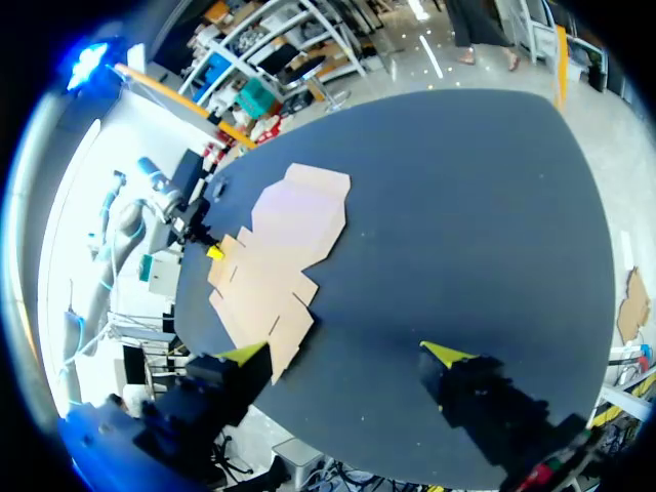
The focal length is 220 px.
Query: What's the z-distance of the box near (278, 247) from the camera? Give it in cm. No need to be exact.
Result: 39 cm
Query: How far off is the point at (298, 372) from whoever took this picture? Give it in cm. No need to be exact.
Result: 30 cm
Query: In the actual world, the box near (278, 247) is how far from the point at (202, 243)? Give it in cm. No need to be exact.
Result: 24 cm
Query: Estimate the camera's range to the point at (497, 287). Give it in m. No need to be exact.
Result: 0.20 m
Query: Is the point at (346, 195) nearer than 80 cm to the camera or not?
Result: yes
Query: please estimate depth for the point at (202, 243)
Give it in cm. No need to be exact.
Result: 45 cm
